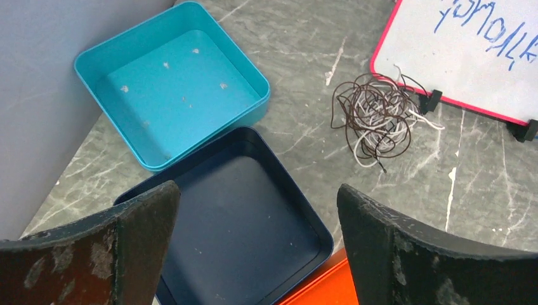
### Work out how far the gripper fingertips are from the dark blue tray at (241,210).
Roughly 21.2 centimetres.

